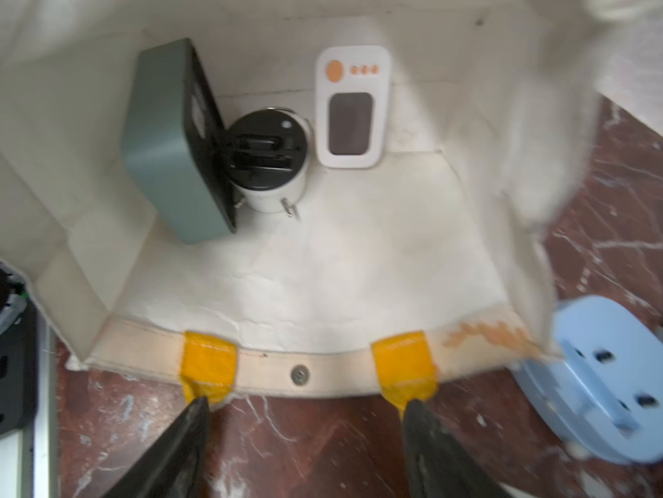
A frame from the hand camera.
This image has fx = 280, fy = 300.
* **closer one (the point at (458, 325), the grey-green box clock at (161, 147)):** the grey-green box clock at (161, 147)
